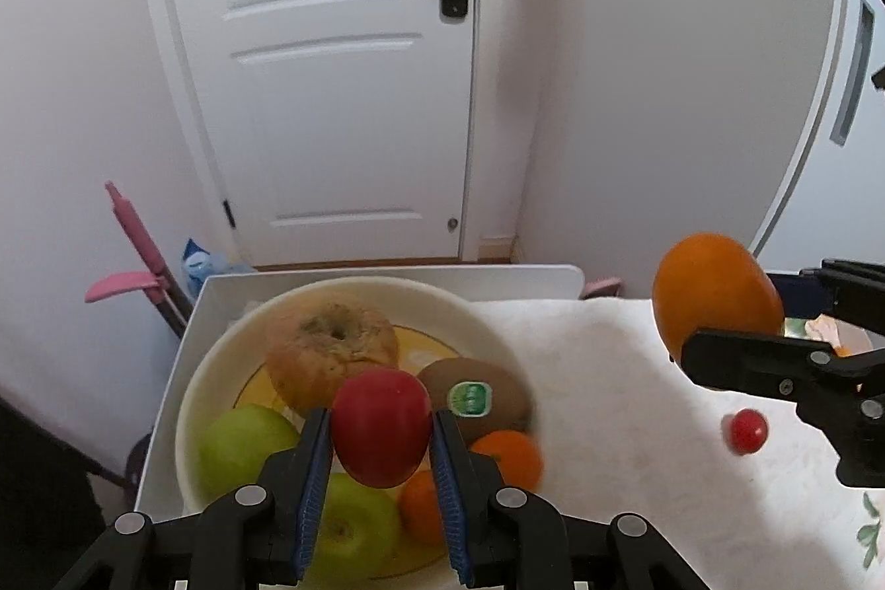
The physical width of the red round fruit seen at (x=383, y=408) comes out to 2.8 cm.
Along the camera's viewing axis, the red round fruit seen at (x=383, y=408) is 10.6 cm out.
